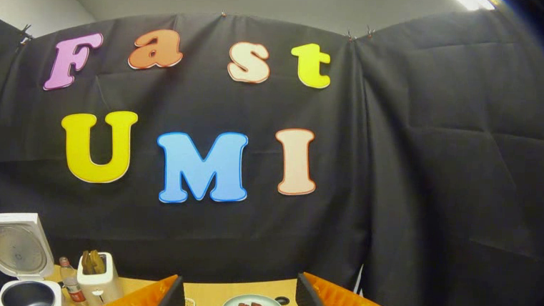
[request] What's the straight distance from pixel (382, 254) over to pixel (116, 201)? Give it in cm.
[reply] ~111.7 centimetres
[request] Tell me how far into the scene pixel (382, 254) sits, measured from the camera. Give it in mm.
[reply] It's 793 millimetres away.
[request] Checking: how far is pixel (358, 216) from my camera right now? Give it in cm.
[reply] I'd estimate 95.1 centimetres.
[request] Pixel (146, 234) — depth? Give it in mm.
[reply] Somewhere near 761 millimetres.
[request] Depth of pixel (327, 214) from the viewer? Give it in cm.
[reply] Roughly 99.4 centimetres from the viewpoint.
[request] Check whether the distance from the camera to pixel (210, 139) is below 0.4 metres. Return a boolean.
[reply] False
